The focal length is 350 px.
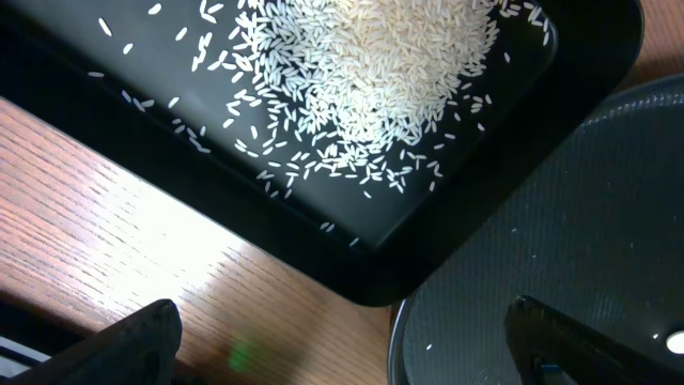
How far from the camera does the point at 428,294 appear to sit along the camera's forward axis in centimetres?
24.0

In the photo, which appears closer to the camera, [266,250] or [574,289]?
[266,250]

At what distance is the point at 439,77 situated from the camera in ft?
0.598

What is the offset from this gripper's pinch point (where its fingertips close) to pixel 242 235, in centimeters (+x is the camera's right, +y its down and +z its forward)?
(-4.7, -1.4, 6.8)

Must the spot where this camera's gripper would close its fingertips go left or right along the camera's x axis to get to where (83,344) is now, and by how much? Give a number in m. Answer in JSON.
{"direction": "left", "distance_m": 0.050}

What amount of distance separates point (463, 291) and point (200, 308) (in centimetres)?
17.8

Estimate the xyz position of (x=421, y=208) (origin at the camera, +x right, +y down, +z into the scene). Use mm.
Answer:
(46, 9, 211)

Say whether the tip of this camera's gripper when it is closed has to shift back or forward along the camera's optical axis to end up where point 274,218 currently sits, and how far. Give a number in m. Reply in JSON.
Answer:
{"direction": "forward", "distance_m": 0.093}

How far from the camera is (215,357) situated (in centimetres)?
23.8

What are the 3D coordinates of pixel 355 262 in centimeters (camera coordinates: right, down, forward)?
(0.6, 4.2, 21.3)

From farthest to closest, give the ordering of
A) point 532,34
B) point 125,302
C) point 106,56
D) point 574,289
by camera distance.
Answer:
1. point 574,289
2. point 125,302
3. point 532,34
4. point 106,56

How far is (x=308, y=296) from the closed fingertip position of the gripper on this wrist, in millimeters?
142

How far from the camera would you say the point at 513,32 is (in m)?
0.180

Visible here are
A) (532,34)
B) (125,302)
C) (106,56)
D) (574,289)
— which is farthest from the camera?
(574,289)

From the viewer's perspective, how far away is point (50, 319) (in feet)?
0.673

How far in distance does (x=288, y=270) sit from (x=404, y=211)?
0.082 metres

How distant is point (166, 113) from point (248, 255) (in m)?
0.092

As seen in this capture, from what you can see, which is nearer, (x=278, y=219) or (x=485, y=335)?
(x=278, y=219)

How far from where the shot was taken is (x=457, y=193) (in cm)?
20.0

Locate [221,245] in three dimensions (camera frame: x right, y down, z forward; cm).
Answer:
(-7.3, 3.1, 20.5)

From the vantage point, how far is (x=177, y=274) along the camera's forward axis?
208 mm

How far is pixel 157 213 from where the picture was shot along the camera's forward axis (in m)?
0.191

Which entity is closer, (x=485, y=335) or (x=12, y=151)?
(x=12, y=151)

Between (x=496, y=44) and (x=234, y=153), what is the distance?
0.148 m

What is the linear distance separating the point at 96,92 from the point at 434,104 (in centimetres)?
16.5

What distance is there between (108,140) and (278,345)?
0.171 m

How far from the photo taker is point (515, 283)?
0.250m
